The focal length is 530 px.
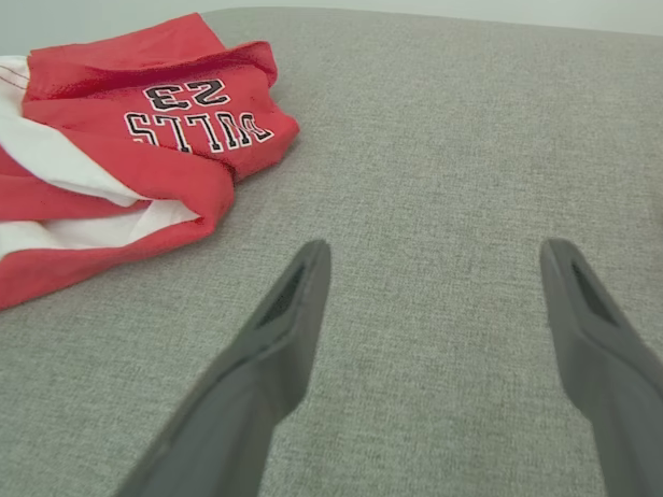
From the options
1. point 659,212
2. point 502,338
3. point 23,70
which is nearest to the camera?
point 502,338

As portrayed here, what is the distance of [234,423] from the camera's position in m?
0.073

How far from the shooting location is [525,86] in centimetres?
30.5

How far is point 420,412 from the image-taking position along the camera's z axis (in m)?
0.174

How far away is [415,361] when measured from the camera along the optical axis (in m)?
0.185

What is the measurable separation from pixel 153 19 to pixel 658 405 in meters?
0.760

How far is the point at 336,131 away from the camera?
285mm

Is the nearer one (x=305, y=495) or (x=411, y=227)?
(x=305, y=495)

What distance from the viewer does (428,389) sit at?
178 mm

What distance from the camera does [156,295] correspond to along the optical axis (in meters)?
0.224

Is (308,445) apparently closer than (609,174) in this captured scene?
Yes

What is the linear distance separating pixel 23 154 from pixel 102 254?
0.059 meters

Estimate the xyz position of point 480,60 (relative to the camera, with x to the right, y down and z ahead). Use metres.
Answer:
(0.101, -0.129, 0.344)

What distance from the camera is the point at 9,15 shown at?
0.762 metres

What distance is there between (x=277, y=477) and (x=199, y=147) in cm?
14.2

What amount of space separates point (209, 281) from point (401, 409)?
3.79 inches

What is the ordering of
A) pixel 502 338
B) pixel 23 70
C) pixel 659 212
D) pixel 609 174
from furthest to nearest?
pixel 23 70 → pixel 609 174 → pixel 659 212 → pixel 502 338

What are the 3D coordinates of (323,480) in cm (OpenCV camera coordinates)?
(-0.2, 7.4, 16.9)

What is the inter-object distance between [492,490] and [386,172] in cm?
15.1

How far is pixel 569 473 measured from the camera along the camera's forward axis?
0.500 ft

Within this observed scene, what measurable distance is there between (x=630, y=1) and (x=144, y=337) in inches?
22.98

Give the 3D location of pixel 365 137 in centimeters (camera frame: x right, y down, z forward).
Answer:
(1.8, -5.9, 27.9)

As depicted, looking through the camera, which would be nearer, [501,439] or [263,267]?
[501,439]
